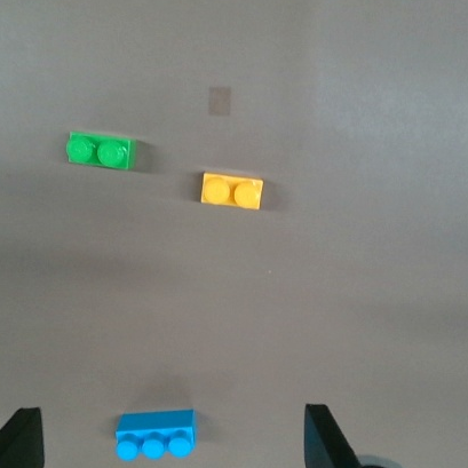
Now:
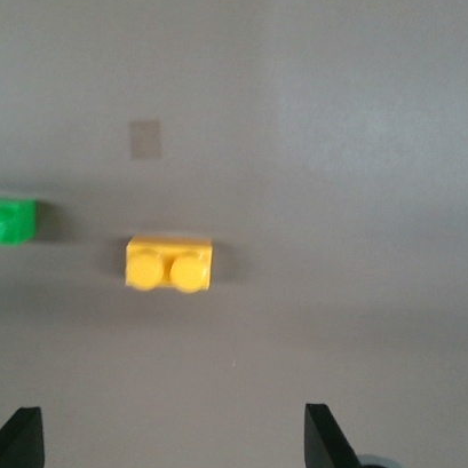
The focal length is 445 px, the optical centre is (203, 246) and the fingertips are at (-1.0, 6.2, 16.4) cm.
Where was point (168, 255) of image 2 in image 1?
[233, 182]
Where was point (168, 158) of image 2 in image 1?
[235, 116]
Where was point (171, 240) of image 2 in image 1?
[233, 175]
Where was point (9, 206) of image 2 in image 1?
[125, 141]
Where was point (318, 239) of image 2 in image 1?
[340, 182]
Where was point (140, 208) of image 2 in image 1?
[212, 151]
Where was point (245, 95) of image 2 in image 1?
[294, 73]
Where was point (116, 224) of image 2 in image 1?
[194, 161]
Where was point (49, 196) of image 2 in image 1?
[148, 138]
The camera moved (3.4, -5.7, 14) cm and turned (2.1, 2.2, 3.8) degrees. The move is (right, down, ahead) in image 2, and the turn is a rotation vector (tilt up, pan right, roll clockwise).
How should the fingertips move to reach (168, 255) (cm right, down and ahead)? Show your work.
Match in image 1: (233, 182)
Lens distortion: small
Corrected for the turn = (233, 182) rotated by (-2.1, -2.2, -3.8) degrees = (212, 197)
Parallax in y = 197 − 255 = -58 px
Pixels from centre = 197 − 246 = -49 px
Depth = (focal length × move down − pixels from centre × move ahead) ÷ parallax = (445 × (-5.7) − (-49) × 14) ÷ (-58) = (-2536.5 − (-686)) ÷ (-58) = -1850.5 ÷ (-58) = 31.9 cm
Right of the camera = (x − centre x) × depth ÷ focal length = (168 − 203) × 31.9 ÷ 445 = -2.5 cm
Down from the camera = (y − centre y) × depth ÷ focal length = (255 − 246) × 31.9 ÷ 445 = 0.6 cm
Offset = (right, down, depth) − fingertips = (-2.5, 0.6, 31.9) − (-1.0, 6.2, 16.4) = (-1.5, -5.6, 15.5) cm
Would the fingertips close on that exact spot? no
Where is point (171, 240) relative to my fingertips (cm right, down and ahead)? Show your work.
Match in image 1: (233, 175)
Lens distortion: small
Corrected for the turn = (233, 175) rotated by (-2.1, -2.2, -3.8) degrees = (212, 190)
Parallax in y = 190 − 240 = -50 px
Pixels from centre = 190 − 246 = -56 px
Depth = (focal length × move down − pixels from centre × move ahead) ÷ parallax = (445 × (-5.7) − (-56) × 14) ÷ (-50) = (-2536.5 − (-784)) ÷ (-50) = -1752.5 ÷ (-50) = 35.0 cm
Right of the camera = (x − centre x) × depth ÷ focal length = (171 − 203) × 35.0 ÷ 445 = -2.5 cm
Down from the camera = (y − centre y) × depth ÷ focal length = (240 − 246) × 35.0 ÷ 445 = -0.5 cm
Offset = (right, down, depth) − fingertips = (-2.5, -0.5, 35.0) − (-1.0, 6.2, 16.4) = (-1.5, -6.7, 18.6) cm
Would the fingertips close on that exact spot? no
